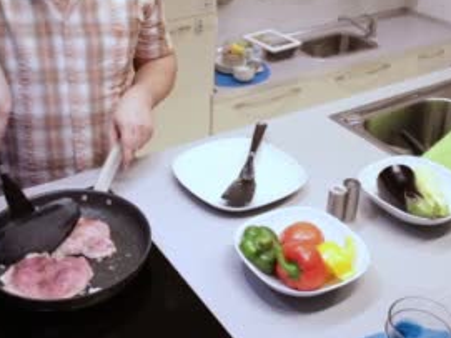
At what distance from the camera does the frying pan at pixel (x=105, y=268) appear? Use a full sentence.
The range from the camera to the frying pan at pixel (x=105, y=268) is 1013 mm.

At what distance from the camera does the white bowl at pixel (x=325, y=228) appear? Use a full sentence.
The range from the camera to the white bowl at pixel (x=325, y=228) is 1091 mm.

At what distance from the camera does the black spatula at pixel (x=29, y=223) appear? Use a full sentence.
The range from the camera to the black spatula at pixel (x=29, y=223) is 1047 mm.

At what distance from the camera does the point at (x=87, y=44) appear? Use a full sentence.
The range from the camera to the point at (x=87, y=44) is 1309 mm.

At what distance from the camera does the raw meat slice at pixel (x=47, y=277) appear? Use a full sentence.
The range from the camera to the raw meat slice at pixel (x=47, y=277) is 974 mm.

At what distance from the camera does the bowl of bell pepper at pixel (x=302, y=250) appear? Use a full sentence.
The range from the camera to the bowl of bell pepper at pixel (x=302, y=250) is 993 mm.

